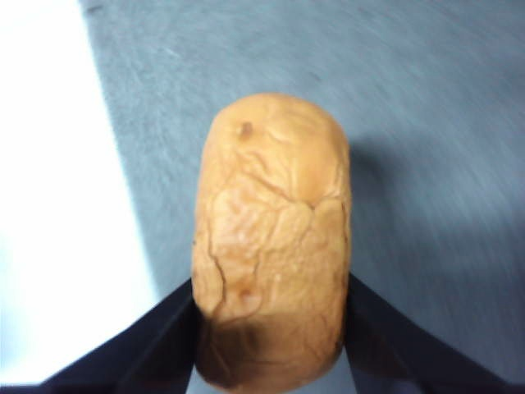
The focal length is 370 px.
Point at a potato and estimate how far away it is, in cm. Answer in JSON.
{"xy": [272, 242], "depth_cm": 8.8}
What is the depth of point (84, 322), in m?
0.20
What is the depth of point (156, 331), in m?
0.09
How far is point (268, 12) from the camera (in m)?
0.19
